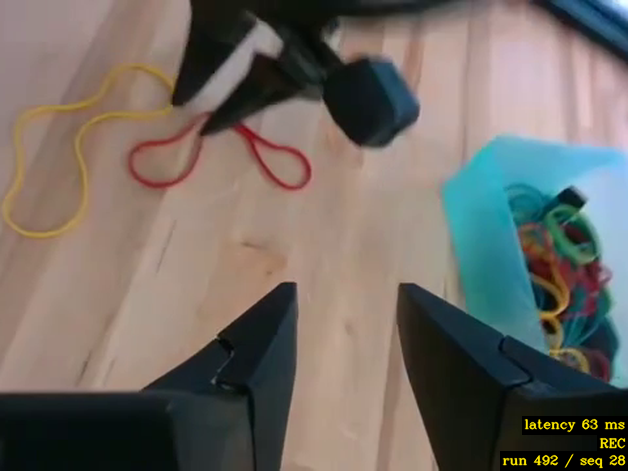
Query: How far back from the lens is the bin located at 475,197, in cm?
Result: About 33.0 centimetres
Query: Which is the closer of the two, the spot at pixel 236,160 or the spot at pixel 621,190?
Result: The spot at pixel 236,160
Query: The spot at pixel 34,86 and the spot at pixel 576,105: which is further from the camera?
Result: The spot at pixel 576,105
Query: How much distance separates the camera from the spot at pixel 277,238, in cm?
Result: About 29.4 centimetres
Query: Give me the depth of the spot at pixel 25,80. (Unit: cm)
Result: About 25.8 centimetres
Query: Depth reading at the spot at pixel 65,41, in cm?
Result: About 27.6 centimetres
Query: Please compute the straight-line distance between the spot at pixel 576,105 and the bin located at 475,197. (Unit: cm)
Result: About 28.0 centimetres
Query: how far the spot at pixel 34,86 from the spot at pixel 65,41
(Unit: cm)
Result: About 4.0 centimetres
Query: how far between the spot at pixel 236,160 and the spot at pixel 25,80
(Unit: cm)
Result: About 13.5 centimetres
